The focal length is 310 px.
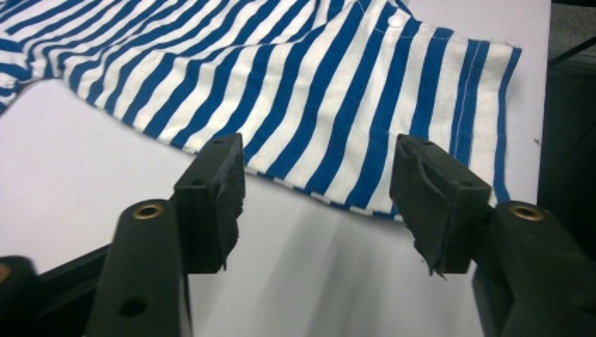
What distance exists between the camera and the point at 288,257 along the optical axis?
0.120 metres

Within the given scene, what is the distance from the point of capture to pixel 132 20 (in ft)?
0.739

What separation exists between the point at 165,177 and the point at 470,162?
0.463 feet

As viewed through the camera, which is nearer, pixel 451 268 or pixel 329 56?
pixel 451 268

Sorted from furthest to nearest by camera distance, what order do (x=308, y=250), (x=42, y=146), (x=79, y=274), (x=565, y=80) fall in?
(x=565, y=80) → (x=42, y=146) → (x=308, y=250) → (x=79, y=274)

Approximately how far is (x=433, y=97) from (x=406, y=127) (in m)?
0.021

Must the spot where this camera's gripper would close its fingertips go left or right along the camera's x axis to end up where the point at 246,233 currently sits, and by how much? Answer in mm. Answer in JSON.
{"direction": "left", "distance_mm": 31}

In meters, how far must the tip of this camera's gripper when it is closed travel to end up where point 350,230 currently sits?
0.028

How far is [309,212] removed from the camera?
12.9 cm

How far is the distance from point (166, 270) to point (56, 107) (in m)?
0.190

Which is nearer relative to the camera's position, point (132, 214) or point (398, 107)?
point (132, 214)

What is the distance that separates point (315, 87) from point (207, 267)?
0.106 m

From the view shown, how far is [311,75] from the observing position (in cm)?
15.5

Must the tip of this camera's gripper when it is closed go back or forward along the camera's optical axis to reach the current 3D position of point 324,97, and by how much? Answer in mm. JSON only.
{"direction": "forward", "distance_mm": 38}

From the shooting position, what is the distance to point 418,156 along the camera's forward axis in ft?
0.292

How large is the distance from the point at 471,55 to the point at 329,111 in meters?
0.074

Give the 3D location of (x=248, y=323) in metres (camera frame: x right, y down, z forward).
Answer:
(-0.018, 0.056, 0.109)

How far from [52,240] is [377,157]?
0.151 m

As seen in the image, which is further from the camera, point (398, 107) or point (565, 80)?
point (565, 80)

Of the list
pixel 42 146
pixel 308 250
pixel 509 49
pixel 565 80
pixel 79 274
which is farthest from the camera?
pixel 565 80

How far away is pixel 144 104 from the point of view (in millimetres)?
170

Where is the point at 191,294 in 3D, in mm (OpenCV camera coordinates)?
(-41, 48, 117)

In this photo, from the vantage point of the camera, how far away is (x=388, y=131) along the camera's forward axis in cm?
14.3

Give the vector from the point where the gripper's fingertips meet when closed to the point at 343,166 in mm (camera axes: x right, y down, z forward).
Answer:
(11, -3, 25)

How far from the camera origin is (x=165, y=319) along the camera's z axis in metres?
0.046

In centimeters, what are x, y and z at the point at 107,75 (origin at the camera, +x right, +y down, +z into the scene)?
(-11.6, -5.7, 18.4)

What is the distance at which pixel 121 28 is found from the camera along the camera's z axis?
8.67 inches
